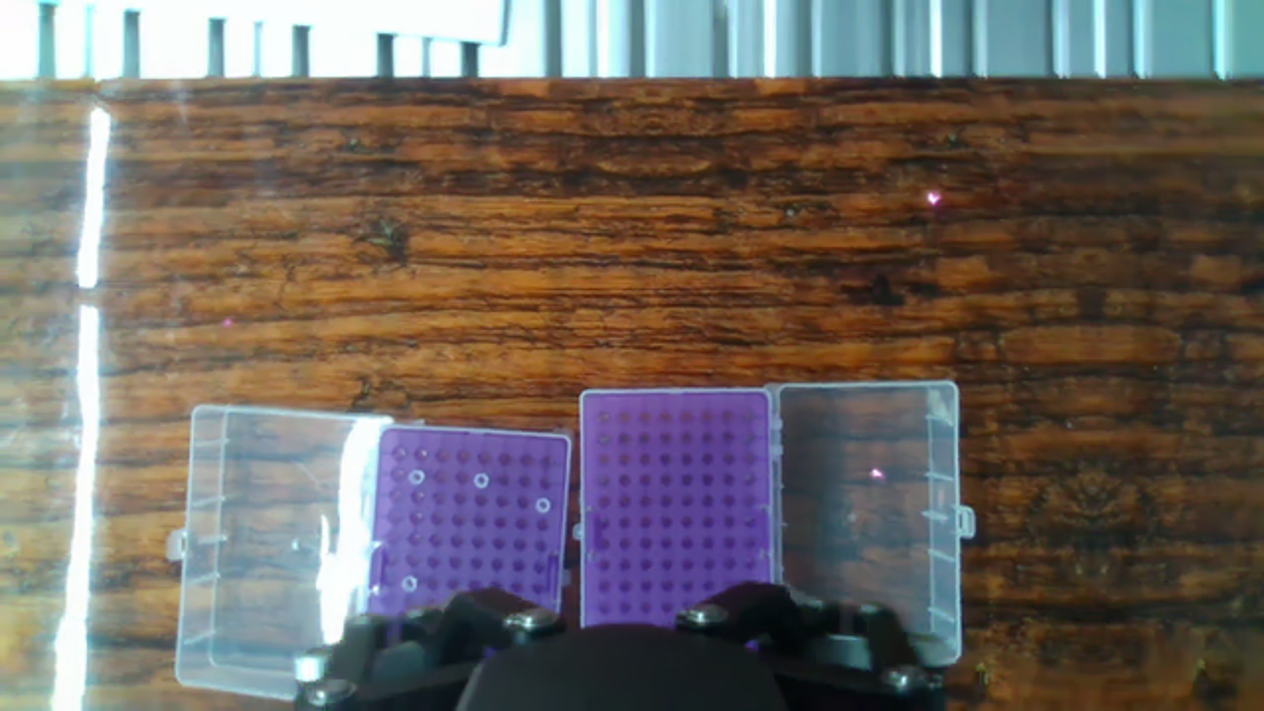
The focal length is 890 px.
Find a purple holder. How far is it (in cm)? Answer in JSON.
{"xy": [678, 453], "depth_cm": 38.1}
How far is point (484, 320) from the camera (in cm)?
42.7
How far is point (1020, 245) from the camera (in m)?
0.429
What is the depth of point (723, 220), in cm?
42.8
